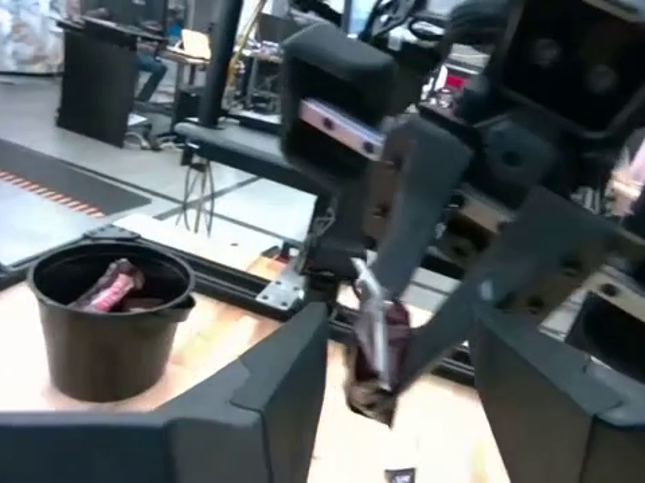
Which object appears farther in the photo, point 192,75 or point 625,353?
point 192,75

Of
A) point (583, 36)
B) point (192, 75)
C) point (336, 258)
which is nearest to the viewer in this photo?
point (583, 36)

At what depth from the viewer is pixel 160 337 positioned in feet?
1.451

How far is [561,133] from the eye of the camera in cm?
13.9

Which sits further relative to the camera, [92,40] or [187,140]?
[92,40]

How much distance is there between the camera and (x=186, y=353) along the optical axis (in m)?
0.541

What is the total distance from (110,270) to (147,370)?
0.130 meters

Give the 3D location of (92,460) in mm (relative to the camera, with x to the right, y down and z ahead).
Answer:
(-19, 18, 38)

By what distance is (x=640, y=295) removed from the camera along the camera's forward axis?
13.4cm

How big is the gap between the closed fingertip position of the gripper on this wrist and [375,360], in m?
0.015

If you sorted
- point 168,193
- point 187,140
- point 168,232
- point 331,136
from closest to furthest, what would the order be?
point 331,136 < point 168,232 < point 187,140 < point 168,193

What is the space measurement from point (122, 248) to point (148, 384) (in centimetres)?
15.6

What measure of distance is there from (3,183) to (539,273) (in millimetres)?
3548

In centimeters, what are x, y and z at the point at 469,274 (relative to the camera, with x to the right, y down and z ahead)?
(4.4, 1.0, 12.6)

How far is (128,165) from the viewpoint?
3.783m

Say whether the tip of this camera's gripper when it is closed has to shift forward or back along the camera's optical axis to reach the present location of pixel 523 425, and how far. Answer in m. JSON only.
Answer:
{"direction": "back", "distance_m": 0.033}

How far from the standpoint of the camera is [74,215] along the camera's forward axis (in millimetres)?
2764

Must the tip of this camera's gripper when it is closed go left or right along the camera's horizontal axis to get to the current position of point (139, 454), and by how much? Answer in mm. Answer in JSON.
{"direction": "left", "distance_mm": 35}

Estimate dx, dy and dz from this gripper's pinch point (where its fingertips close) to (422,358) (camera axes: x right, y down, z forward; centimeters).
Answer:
(0.8, 1.2, 0.9)

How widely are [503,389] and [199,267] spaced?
2.236 feet

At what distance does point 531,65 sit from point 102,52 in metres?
4.648

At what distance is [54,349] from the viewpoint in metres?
0.426

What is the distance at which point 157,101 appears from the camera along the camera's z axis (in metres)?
4.930

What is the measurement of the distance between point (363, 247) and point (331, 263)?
53mm

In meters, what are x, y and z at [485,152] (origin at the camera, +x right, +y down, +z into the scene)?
(0.057, -0.031, 0.146)

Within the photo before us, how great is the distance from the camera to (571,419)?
60 mm

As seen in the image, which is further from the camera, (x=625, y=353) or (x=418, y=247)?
(x=625, y=353)
